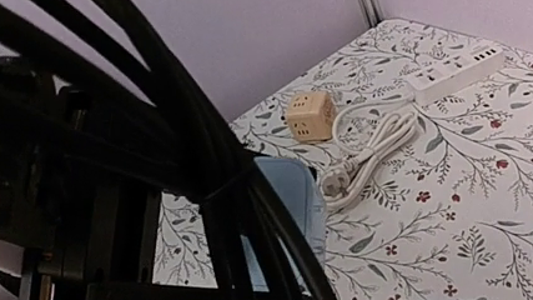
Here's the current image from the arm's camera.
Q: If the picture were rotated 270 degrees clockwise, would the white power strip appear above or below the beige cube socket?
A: above
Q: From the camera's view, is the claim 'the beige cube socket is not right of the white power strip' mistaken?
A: no
